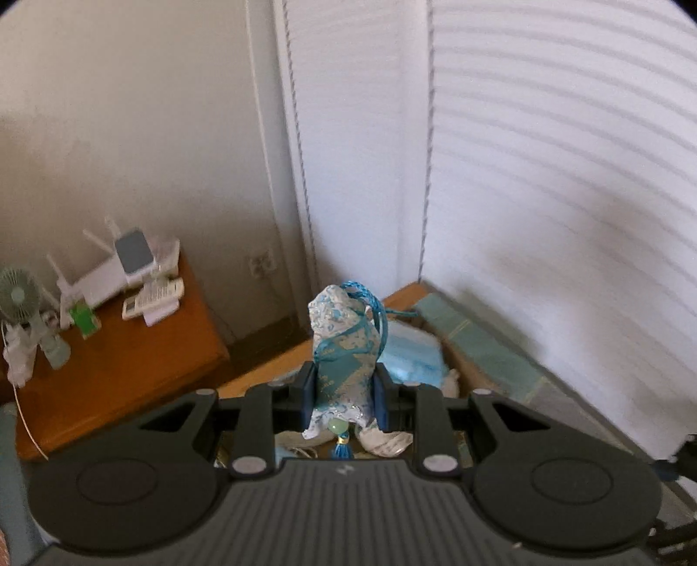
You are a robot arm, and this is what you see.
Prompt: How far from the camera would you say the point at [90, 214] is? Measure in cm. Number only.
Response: 55.2

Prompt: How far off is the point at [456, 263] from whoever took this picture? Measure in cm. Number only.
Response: 41.2

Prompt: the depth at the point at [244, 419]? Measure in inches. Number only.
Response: 3.1

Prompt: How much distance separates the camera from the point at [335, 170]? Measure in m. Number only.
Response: 0.624

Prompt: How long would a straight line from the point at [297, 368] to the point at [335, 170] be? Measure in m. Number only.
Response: 0.429

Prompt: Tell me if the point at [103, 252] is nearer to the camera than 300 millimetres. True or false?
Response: False

